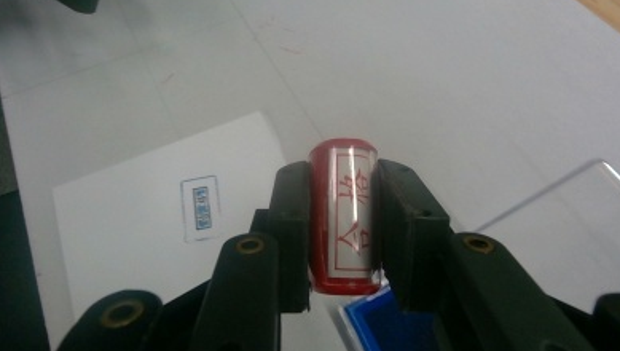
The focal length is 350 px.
Q: I need the actual distance from the spot at pixel column 563, row 243 to the spot at pixel column 77, row 3, not the on-screen one.
A: approximately 14.2 in
Q: Give a pixel on a red stamp, and its distance along the optical axis in inches.
A: column 343, row 209, 3.5 in
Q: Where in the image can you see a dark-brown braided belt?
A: not in this picture
Q: The spot at pixel column 563, row 161: more than 6 in from the lens or not?
A: yes
